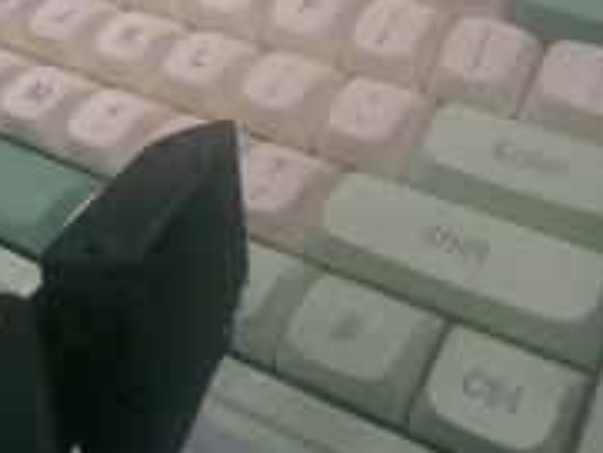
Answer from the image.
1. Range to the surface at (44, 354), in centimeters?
About 6.8 centimeters.
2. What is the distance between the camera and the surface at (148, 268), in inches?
Maybe 2.8 inches.
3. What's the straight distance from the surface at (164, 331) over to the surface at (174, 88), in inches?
Close to 3.2 inches.
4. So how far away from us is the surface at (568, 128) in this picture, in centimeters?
11.9 centimeters.
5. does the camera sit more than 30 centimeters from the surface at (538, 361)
No
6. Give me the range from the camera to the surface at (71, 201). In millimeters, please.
Around 139 millimeters.
